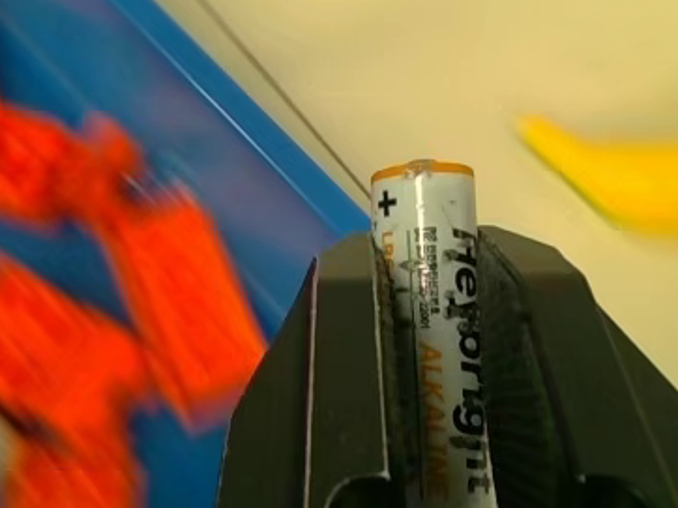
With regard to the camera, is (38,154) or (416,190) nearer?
(416,190)

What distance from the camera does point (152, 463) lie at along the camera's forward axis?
0.629 feet

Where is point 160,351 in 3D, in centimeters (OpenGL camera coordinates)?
(-4.9, -2.6, -20.2)

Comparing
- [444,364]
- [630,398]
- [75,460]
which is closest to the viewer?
[630,398]

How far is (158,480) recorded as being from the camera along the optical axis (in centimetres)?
19.1

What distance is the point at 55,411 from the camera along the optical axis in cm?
18.8

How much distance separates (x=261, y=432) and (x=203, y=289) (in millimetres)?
148

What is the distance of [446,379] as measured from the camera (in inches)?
3.42

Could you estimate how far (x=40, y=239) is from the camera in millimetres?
207

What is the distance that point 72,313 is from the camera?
0.196 metres

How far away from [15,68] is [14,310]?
0.262 ft

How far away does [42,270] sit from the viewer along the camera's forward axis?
8.07 inches

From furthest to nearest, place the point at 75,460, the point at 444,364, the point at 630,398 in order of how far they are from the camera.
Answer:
the point at 75,460 > the point at 444,364 > the point at 630,398

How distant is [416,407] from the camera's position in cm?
8.6

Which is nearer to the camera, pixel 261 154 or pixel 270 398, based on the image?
pixel 270 398

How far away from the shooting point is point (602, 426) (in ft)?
0.206

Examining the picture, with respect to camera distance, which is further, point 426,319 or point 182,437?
point 182,437

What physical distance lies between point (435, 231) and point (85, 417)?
13.2cm

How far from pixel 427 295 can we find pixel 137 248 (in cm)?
13.8

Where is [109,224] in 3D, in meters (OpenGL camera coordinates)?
(-0.066, 0.009, -0.210)

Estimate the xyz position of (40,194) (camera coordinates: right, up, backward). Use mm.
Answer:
(-85, 17, -207)

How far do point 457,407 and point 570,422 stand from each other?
0.025m

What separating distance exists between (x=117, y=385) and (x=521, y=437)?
14.7 cm
